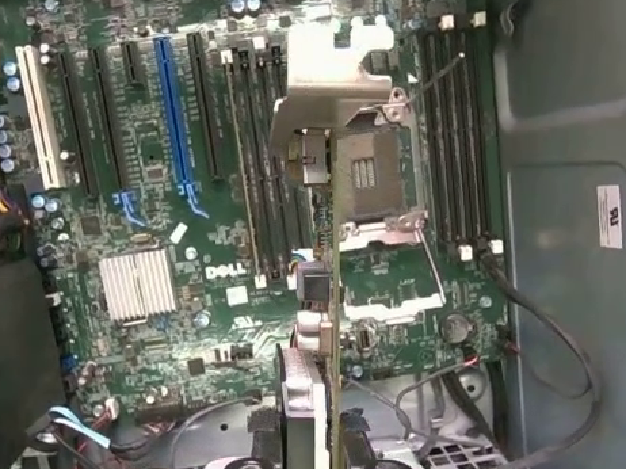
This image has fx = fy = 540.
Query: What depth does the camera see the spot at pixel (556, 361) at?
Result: 32.9cm from the camera.
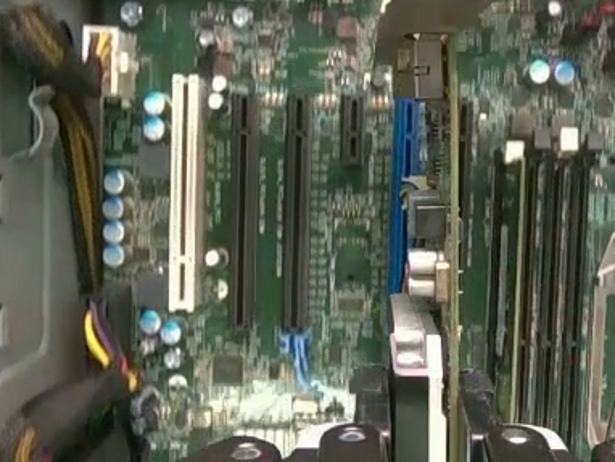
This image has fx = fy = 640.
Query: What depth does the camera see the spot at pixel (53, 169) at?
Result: 23.0cm from the camera.
